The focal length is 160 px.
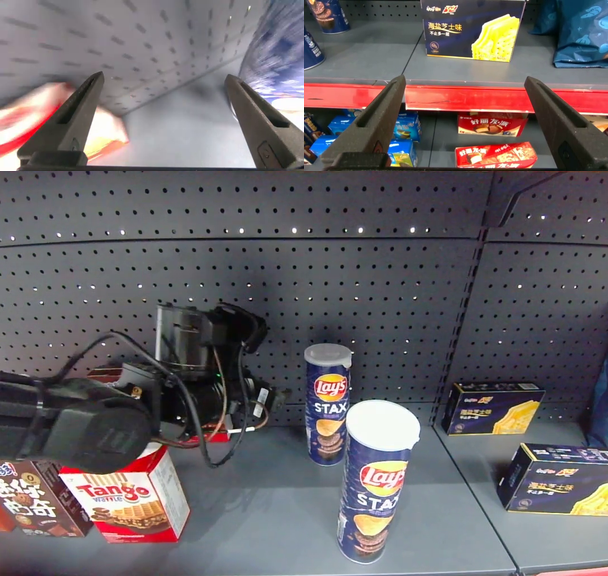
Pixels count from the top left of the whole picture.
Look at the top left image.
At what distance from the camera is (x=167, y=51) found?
0.612 ft

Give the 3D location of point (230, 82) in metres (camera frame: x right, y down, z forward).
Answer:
(0.058, -0.003, 0.115)

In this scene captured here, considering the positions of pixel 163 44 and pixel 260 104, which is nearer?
pixel 260 104

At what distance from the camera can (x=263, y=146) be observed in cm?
7.8

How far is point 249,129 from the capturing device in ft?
0.300

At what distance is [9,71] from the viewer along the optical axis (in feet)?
0.439

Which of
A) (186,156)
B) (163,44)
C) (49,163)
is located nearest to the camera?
(49,163)

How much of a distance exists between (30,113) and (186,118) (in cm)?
19.2

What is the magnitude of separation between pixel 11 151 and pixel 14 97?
0.058m

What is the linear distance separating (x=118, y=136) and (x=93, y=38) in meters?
0.139

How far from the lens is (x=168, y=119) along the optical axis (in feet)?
0.802

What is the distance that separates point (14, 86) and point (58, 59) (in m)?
0.051

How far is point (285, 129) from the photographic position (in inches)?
2.83

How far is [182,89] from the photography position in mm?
262

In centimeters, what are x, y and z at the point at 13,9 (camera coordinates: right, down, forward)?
(-9.0, -5.0, 10.1)

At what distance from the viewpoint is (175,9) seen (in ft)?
0.479

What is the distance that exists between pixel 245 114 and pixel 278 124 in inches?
0.76

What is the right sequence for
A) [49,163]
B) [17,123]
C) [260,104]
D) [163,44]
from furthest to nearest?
[163,44] > [17,123] > [260,104] > [49,163]

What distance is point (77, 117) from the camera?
82 mm

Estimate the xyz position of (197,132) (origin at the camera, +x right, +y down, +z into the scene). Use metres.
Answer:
(0.066, 0.066, 0.225)

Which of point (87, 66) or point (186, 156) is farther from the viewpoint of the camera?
point (186, 156)

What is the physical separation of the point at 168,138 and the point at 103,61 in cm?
14.5

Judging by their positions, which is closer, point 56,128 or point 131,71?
point 56,128
